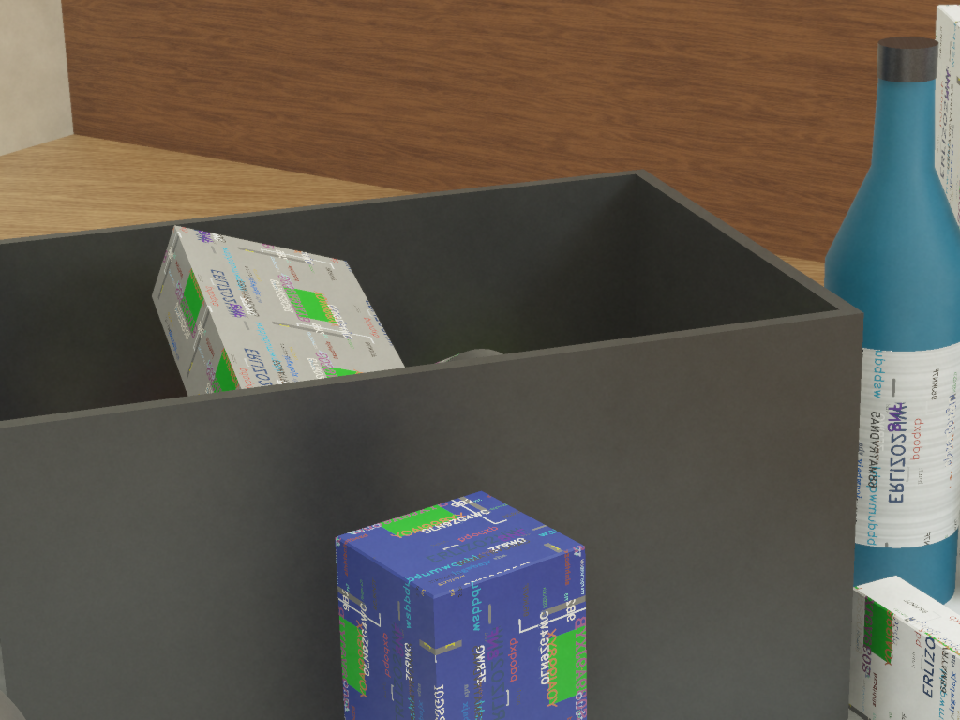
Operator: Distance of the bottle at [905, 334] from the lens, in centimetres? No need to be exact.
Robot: Roughly 107 centimeters from the viewpoint.
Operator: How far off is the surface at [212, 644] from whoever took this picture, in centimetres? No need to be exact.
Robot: Depth: 88 centimeters.
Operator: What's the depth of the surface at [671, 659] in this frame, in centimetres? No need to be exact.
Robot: Close to 95 centimeters.
